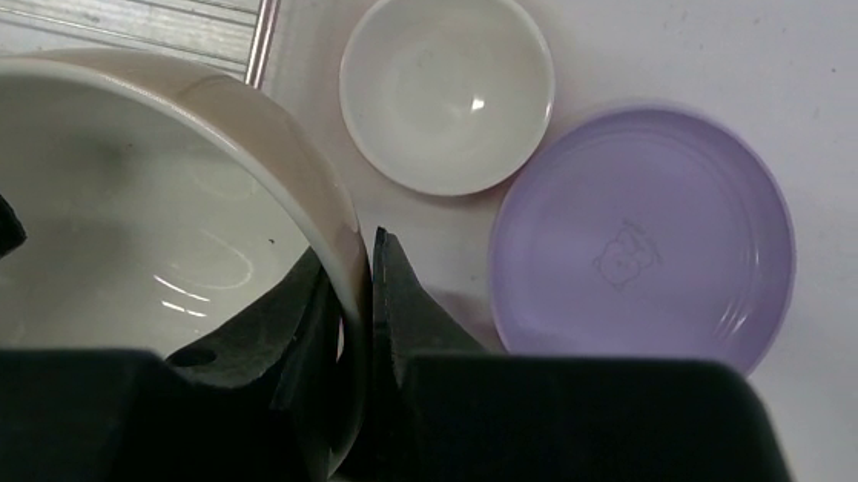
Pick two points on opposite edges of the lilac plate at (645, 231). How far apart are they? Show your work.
Physical size ≈ 19.4 cm
Edge pixels: (495, 222), (794, 247)
Size in the image = sqrt((794 - 495)^2 + (247 - 222)^2) = 300 px
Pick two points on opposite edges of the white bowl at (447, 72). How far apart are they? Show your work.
Physical size ≈ 11.7 cm
Edge pixels: (341, 86), (554, 86)
Size in the image = 554 - 341 = 213 px
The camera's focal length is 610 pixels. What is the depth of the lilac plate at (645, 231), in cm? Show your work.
Distance from the camera = focal length * physical size / size in the image = 610 * 19.4 / 300 = 39.4 cm
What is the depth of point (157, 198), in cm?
17.0
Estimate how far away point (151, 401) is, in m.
0.033
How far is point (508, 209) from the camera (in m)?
0.375
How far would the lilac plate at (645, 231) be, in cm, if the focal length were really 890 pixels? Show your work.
Distance from the camera = focal length * physical size / size in the image = 890 * 19.4 / 300 = 57.6 cm
